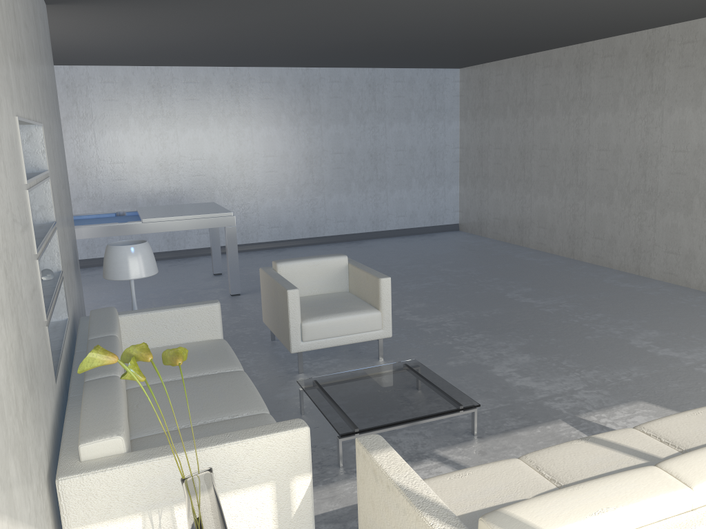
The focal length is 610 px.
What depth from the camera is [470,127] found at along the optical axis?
30.3ft

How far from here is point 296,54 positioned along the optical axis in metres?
7.05

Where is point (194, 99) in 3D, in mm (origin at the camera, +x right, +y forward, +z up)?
(-2078, 7996, 2159)

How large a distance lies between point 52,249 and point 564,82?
20.3ft

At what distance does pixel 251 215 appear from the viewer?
856 centimetres

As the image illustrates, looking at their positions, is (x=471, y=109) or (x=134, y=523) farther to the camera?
(x=471, y=109)

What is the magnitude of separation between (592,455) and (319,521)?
1125 millimetres

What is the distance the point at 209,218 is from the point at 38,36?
9.27 ft

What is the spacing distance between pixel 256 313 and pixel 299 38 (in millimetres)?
2679

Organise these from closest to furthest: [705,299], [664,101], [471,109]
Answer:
1. [705,299]
2. [664,101]
3. [471,109]

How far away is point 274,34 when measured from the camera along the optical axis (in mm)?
5667

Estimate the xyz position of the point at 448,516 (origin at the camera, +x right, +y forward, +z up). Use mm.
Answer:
(249, 1594, -657)

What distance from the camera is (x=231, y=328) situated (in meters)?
5.16

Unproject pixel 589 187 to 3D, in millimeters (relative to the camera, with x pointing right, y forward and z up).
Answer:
(2735, 7062, 888)

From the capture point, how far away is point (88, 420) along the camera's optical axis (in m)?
2.07

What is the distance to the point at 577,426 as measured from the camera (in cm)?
328

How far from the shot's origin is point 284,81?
8.39 meters

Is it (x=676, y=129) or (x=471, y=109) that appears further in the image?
(x=471, y=109)

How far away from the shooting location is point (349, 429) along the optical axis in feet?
9.61

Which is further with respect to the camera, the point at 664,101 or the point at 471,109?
the point at 471,109

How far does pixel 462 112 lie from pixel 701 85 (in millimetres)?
4111

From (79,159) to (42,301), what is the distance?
6042mm

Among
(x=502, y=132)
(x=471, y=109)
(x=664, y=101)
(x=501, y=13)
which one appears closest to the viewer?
(x=501, y=13)
